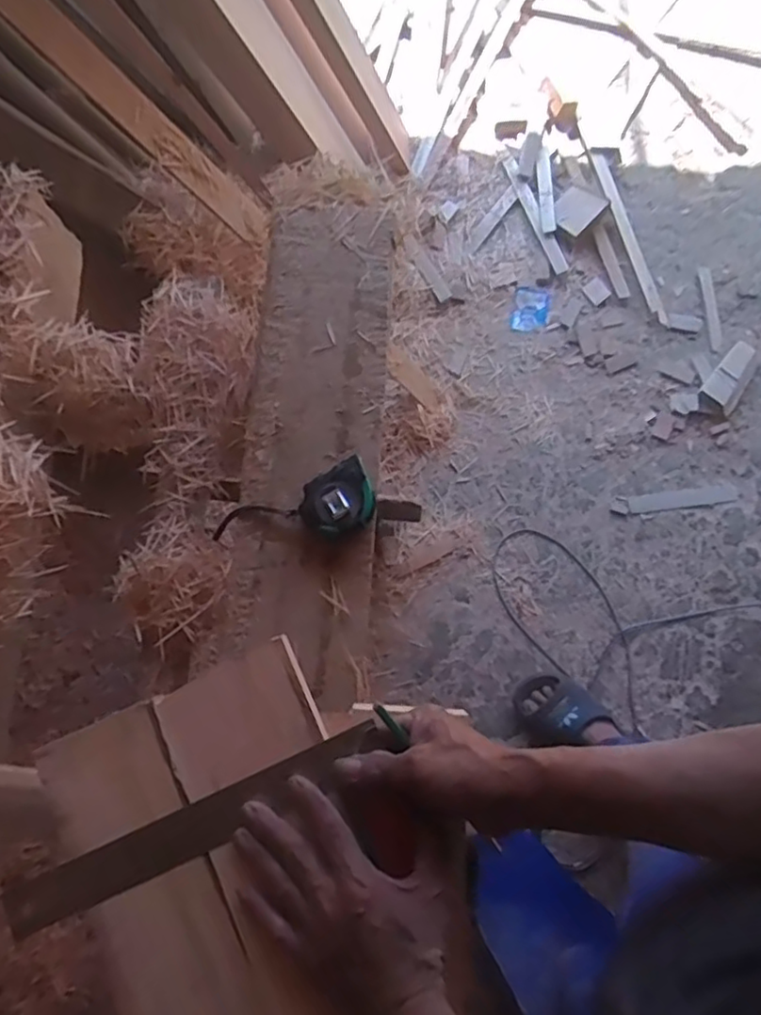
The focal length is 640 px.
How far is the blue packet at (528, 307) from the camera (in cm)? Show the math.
Endpoints: (529, 287), (529, 332)
Physical span ~ 10.2 cm
Apparent span = 332 - 287 = 45 px
Distance from the camera = focal length * physical span / apparent span = 640 * 10.2 / 45 = 145.1 cm
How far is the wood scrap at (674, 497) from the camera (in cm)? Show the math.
Endpoints: (626, 506), (738, 493)
Physical span ~ 23.6 cm
Apparent span = sqrt((738 - 626)**2 + (506 - 493)**2) = 113 px
Distance from the camera = focal length * physical span / apparent span = 640 * 23.6 / 113 = 133.7 cm
